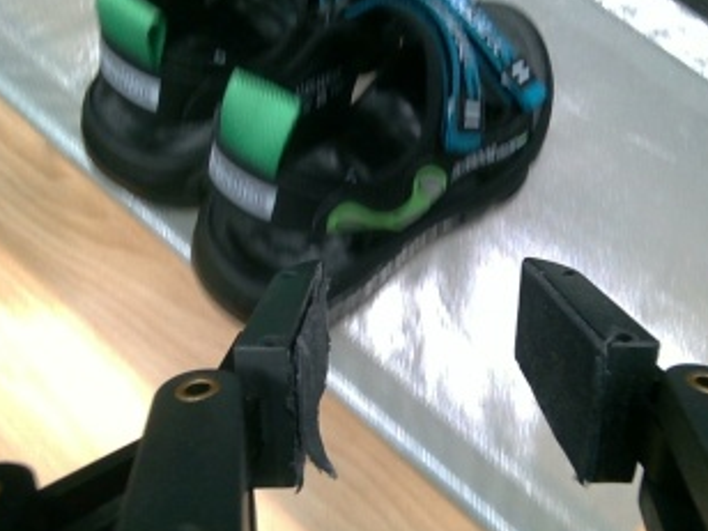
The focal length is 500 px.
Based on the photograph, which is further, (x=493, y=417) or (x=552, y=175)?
(x=552, y=175)

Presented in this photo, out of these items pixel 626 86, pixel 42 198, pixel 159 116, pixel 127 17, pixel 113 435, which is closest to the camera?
pixel 127 17

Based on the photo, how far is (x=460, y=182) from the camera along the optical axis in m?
0.202

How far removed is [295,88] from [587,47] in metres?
0.167

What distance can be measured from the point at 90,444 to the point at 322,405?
0.559 feet

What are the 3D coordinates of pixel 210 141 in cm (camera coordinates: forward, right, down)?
(19.8, -5.6, -4.9)

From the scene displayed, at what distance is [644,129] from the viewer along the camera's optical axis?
0.240 m

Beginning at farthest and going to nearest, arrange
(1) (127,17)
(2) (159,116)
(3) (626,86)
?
(3) (626,86), (2) (159,116), (1) (127,17)

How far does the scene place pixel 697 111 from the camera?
0.242 metres

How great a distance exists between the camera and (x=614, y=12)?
0.846 ft

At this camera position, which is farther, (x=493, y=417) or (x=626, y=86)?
(x=626, y=86)

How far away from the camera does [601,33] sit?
0.839 feet

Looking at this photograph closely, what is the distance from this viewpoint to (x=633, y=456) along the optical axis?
7.3 centimetres

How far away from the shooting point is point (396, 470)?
0.369 metres

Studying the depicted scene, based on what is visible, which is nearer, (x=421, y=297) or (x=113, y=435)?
(x=421, y=297)

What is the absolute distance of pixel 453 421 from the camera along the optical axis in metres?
0.199

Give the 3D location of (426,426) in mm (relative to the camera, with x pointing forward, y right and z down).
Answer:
(198, 29, 64)

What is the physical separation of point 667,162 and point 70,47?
0.965 feet

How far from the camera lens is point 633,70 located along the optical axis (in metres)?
0.250

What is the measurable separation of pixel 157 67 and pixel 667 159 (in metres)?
0.229

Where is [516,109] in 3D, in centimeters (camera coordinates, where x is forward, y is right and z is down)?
(20.8, 6.9, -6.6)

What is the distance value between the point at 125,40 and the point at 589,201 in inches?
7.85
